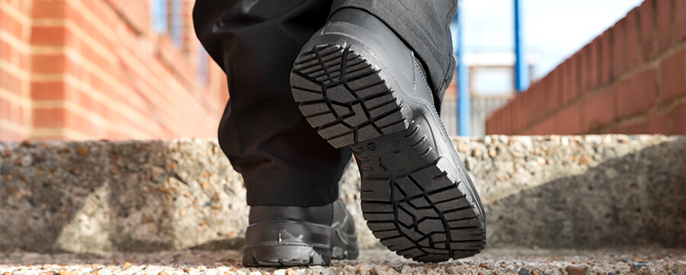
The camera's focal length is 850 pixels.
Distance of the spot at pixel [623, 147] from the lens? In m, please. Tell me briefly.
1.31 m.
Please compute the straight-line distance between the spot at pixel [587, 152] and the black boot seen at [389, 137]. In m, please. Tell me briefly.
About 0.53 m apart.
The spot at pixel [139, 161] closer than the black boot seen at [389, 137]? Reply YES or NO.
NO
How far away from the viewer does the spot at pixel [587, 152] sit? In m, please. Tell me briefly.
Approximately 1.32 m.
